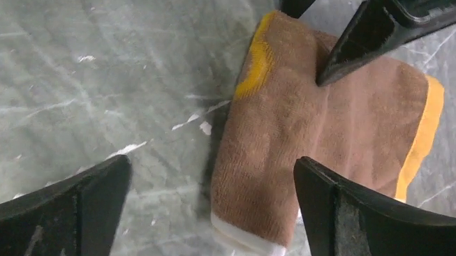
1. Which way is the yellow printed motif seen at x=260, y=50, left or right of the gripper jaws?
With the gripper as reference, the yellow printed motif seen at x=260, y=50 sits to the right.
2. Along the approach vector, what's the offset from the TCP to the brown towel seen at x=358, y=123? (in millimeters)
Only counting the approach direction, the brown towel seen at x=358, y=123 is forward of the fingertip plane by 66 millimeters.
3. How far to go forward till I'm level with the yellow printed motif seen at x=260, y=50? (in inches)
The yellow printed motif seen at x=260, y=50 lies ahead of the gripper tips, along the gripper axis, by 2.5 inches.
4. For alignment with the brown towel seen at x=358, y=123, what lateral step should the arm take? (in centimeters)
To be in line with the brown towel seen at x=358, y=123, the fingertips should slide 10.9 centimeters to the right.
